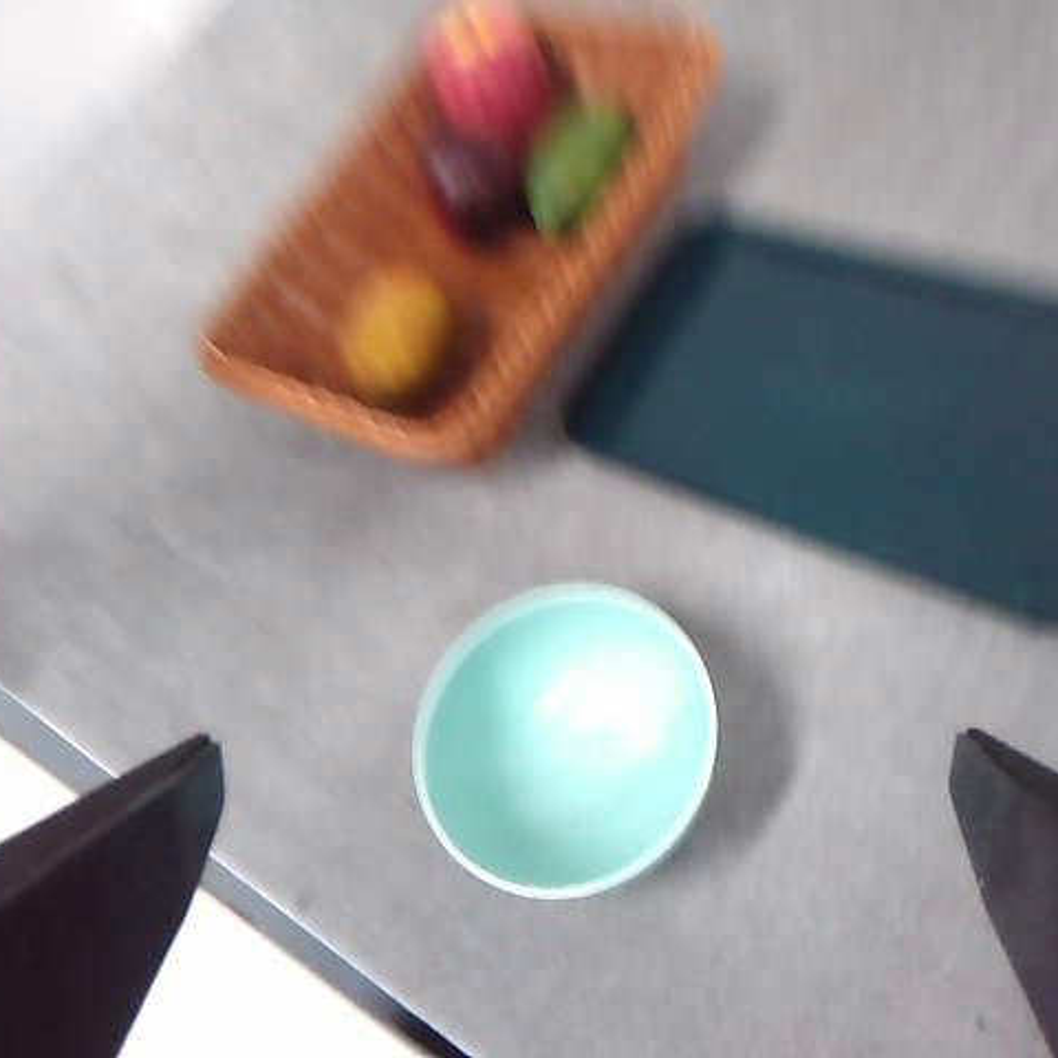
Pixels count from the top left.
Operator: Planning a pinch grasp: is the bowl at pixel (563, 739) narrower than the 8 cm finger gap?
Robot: No
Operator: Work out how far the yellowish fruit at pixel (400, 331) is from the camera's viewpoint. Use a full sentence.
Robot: The camera sees the yellowish fruit at pixel (400, 331) at a depth of 50.8 cm.
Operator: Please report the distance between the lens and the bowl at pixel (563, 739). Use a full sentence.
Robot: From the lens, the bowl at pixel (563, 739) is about 42.7 cm away.
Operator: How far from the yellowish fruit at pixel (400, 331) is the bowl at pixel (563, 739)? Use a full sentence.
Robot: The straight-line distance between the bowl at pixel (563, 739) and the yellowish fruit at pixel (400, 331) is 22.5 cm.
